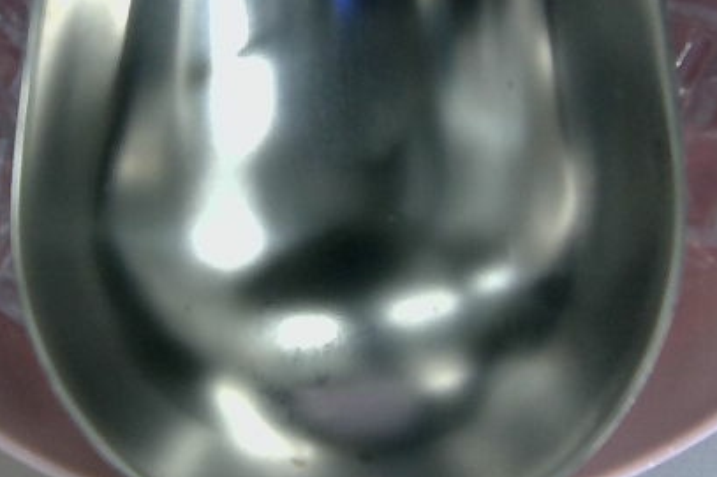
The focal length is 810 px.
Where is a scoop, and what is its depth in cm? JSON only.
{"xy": [346, 220], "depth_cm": 14.1}
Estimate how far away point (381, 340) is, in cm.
13.7
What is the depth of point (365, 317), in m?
0.14
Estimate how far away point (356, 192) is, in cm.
14.1
